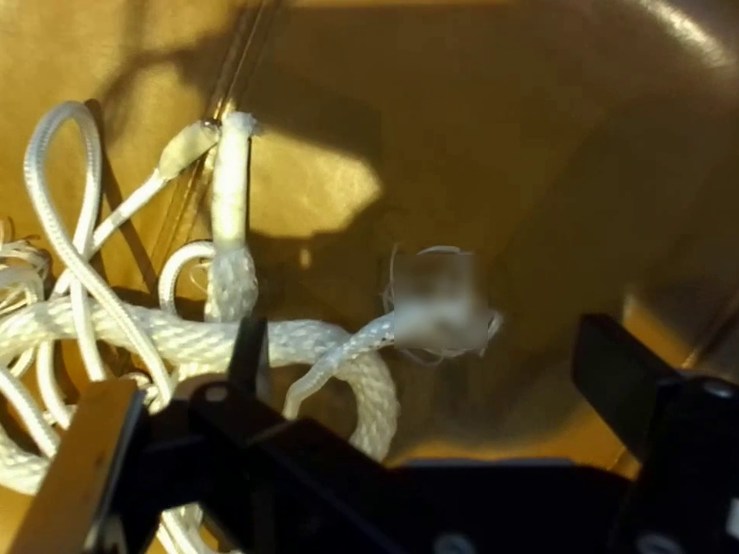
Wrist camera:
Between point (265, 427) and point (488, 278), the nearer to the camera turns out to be point (265, 427).
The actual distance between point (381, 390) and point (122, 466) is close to fourteen centimetres.
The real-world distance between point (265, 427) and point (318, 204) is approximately fifteen centimetres.
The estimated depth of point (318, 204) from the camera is twenty-three centimetres.
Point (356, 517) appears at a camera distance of eight centimetres.
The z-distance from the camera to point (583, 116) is twenty-three centimetres.
